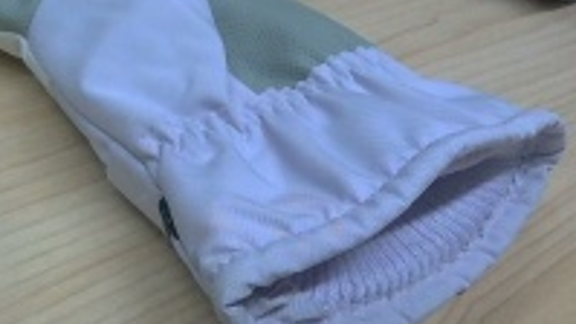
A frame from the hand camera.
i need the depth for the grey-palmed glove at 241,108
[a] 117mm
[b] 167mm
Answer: [b]
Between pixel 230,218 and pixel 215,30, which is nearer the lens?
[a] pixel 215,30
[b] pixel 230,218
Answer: [b]
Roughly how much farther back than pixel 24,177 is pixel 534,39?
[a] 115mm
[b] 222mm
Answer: [a]
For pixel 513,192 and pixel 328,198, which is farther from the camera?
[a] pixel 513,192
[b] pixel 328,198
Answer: [a]
